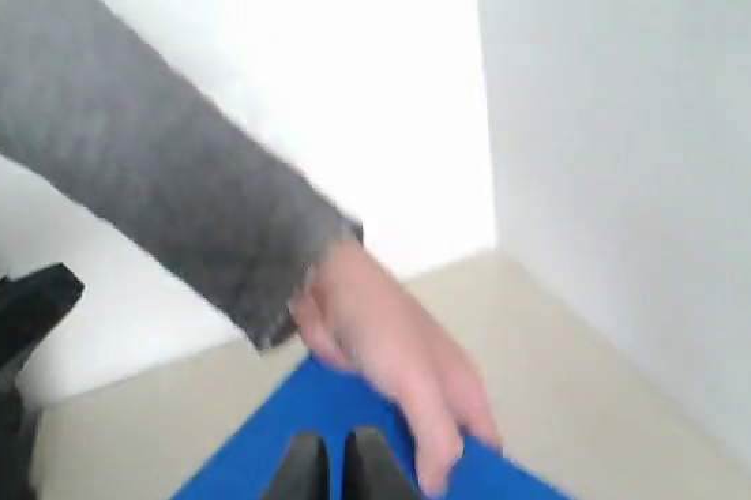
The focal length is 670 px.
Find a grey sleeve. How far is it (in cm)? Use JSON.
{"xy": [51, 81], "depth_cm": 34.9}
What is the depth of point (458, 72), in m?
0.87
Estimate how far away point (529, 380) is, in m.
0.81
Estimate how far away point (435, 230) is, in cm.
100.0
